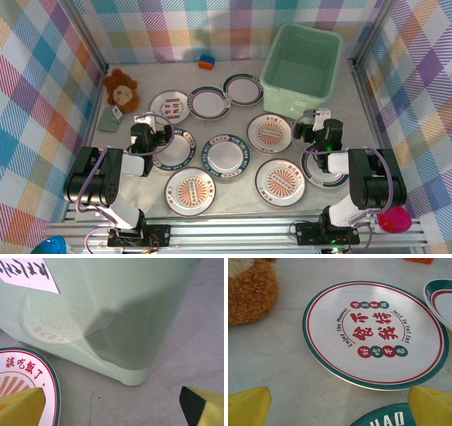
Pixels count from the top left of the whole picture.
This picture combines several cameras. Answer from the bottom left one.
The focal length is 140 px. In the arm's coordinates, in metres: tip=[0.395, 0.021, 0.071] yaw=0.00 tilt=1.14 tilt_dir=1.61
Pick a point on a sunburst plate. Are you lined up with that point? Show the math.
Sunburst plate: pixel (24, 377)
Where the gripper would land if it went straight down: (117, 413)
Error right in the picture ≈ -0.113 m
Error up in the picture ≈ 0.042 m
Picture right, in the arm's axes = (cos(yaw), sin(yaw)) = (cos(0.00), sin(0.00)) = (1.000, 0.000)
Picture up, in the arm's axes = (-sin(yaw), cos(yaw)) = (0.000, 1.000)
Move = error right × picture right + error up × picture up = -0.113 × (1.000, 0.000) + 0.042 × (0.000, 1.000) = (-0.113, 0.042) m
New position = tip + move = (0.395, 0.021) + (-0.113, 0.042) = (0.282, 0.063) m
Length of the move = √((-0.113)² + 0.042²) = 0.121 m
Lined up (within 0.02 m)? 0.121 ≥ 0.02, so no
